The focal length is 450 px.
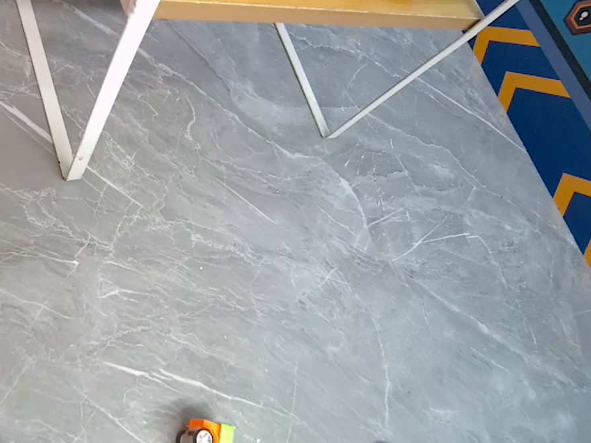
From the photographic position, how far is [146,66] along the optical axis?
1.252 ft

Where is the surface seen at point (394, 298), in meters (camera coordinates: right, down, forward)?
(0.085, 0.068, 0.477)

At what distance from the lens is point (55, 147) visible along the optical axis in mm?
298

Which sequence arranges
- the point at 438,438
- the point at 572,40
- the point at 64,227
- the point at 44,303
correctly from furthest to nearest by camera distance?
the point at 572,40 → the point at 438,438 → the point at 64,227 → the point at 44,303

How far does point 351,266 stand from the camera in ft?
1.50

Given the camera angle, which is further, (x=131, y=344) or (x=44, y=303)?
(x=131, y=344)

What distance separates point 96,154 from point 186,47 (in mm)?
156

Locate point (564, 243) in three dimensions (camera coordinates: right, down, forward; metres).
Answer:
(0.328, 0.027, 0.721)

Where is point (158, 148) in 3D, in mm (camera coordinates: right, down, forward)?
(-115, -58, 360)

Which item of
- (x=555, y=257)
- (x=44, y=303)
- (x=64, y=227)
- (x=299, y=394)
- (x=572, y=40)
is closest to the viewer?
(x=44, y=303)

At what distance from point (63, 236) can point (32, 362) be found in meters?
0.08

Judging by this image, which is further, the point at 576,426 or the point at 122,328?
the point at 576,426

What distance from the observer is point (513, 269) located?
0.62 meters

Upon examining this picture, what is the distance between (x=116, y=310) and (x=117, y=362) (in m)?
0.03

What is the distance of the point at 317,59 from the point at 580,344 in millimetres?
436

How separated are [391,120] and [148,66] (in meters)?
0.31

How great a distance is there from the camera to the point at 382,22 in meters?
0.32

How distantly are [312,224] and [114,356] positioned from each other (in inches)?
8.84

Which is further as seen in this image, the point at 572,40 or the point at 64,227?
the point at 572,40

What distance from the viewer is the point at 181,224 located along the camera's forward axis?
350 mm

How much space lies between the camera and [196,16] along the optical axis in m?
0.22

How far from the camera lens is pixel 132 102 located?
359 millimetres

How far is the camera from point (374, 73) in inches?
23.78
